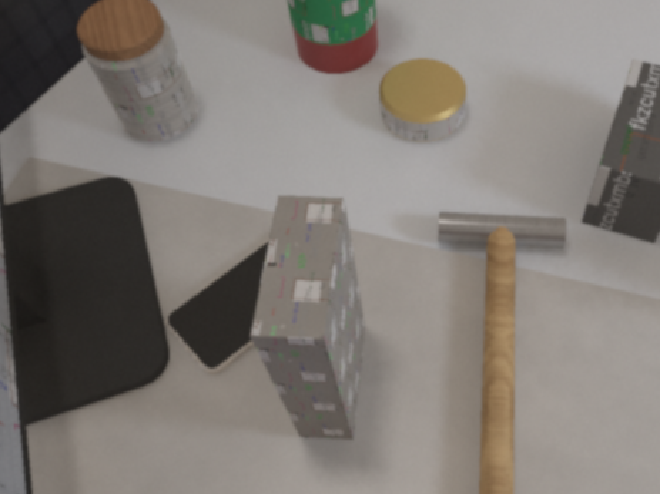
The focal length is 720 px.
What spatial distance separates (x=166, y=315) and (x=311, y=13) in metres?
0.32

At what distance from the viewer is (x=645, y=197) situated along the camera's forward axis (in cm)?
56.9

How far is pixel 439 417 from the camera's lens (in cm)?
55.0

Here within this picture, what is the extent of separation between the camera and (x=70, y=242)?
66.8cm

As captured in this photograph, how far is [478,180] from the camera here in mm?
670

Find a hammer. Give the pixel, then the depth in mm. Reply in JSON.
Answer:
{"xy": [498, 405], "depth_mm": 524}

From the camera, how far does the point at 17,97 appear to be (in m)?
0.87

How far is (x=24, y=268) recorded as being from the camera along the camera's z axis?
62.3cm

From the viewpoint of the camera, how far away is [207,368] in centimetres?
58.8

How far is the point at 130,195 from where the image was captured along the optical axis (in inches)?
27.14

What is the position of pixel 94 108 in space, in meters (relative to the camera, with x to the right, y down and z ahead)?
(-0.236, -0.140, 0.770)

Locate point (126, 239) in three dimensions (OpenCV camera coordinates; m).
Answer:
(-0.178, -0.006, 0.663)
